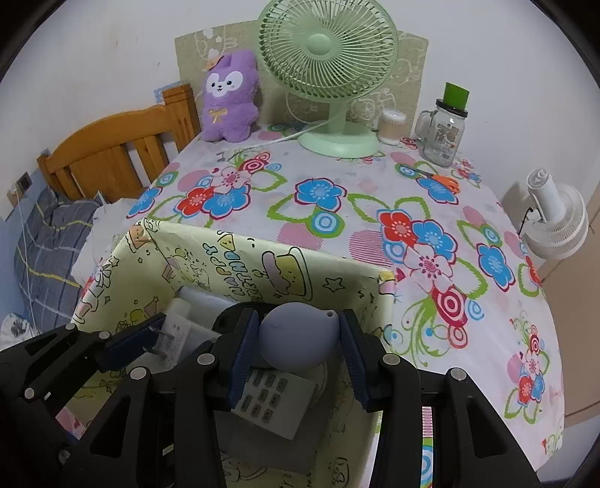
how far away is the flowered tablecloth near 338,195 from the camera in this shot
Give it in cm. Reply in plain English.
Answer: I'd estimate 32.2 centimetres.
How much larger is the depth of the wooden headboard near 113,150 than that of the green fan near 326,75? Give it in cm. Reply in plain English.
Answer: Just about 26.2 centimetres.
The white remote near 274,398 is less than 31 centimetres from camera, true?
Answer: yes
how far away is the spot at 240,152 from the camera in this shot
Give it in cm. Reply in plain English.
Answer: Its depth is about 41.6 centimetres.
How far does the camera sit from the purple plush near 229,98? Give it in cm. Reply in plain English.
Answer: Maybe 37.7 centimetres.
I'd like the distance from the camera to the grey-lilac rounded case near 296,338. Give it in cm. Reply in plain English.
Answer: It's 11.4 centimetres away.
